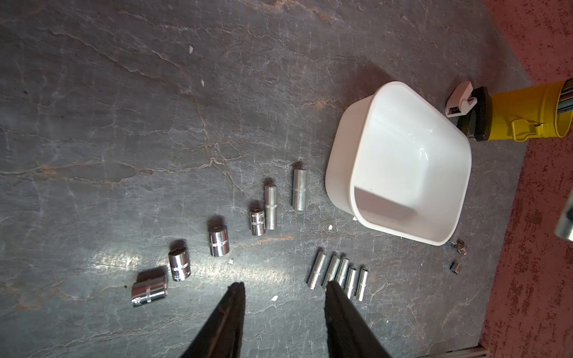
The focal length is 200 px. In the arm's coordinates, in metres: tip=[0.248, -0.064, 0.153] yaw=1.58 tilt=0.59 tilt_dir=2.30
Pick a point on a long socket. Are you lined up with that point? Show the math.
Long socket: pixel (321, 257)
Spot straight below the gripper: (226, 215)
Offset right in the picture ≈ 0.125 m
Offset up in the picture ≈ -0.071 m
Picture right, in the arm's axes = (cos(yaw), sin(yaw)) = (cos(1.58), sin(1.58)) = (-0.009, 1.000)
Picture up, in the arm's axes = (-sin(yaw), cos(yaw)) = (-1.000, -0.009)
Move = offset right × picture right + offset up × picture up = 0.125 × (-0.009, 1.000) + (-0.071) × (-1.000, -0.009) = (0.070, 0.126) m
Target = tip + move = (0.248, -0.064) + (0.070, 0.126) = (0.318, 0.062) m
Length of the move = √(0.070² + 0.126²) = 0.144 m
Lined up (within 0.02 m)? 0.144 ≥ 0.02, so no
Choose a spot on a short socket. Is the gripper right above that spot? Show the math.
Short socket: pixel (218, 231)
Spot straight below the gripper: (226, 215)
Offset right in the picture ≈ -0.011 m
Offset up in the picture ≈ -0.011 m
Picture right, in the arm's axes = (cos(yaw), sin(yaw)) = (cos(1.58), sin(1.58)) = (-0.009, 1.000)
Picture up, in the arm's axes = (-sin(yaw), cos(yaw)) = (-1.000, -0.009)
Move = offset right × picture right + offset up × picture up = -0.011 × (-0.009, 1.000) + (-0.011) × (-1.000, -0.009) = (0.011, -0.011) m
Target = tip + move = (0.248, -0.064) + (0.011, -0.011) = (0.259, -0.075) m
Length of the move = √(0.011² + (-0.011)²) = 0.016 m
Lined up (within 0.02 m)? 0.016 < 0.02, so yes
